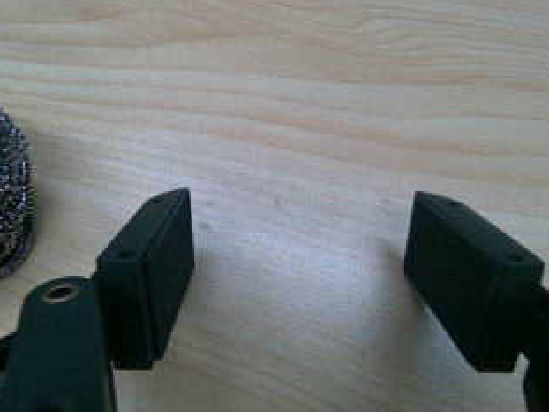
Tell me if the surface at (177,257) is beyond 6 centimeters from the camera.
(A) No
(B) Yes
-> B
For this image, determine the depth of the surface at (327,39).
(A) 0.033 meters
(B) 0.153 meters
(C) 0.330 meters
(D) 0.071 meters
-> B
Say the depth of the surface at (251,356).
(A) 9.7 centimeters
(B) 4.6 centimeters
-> A
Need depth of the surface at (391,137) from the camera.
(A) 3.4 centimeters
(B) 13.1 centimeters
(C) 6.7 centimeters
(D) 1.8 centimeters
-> B
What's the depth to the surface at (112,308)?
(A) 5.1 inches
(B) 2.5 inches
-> B
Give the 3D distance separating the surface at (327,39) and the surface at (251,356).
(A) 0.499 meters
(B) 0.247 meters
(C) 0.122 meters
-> C
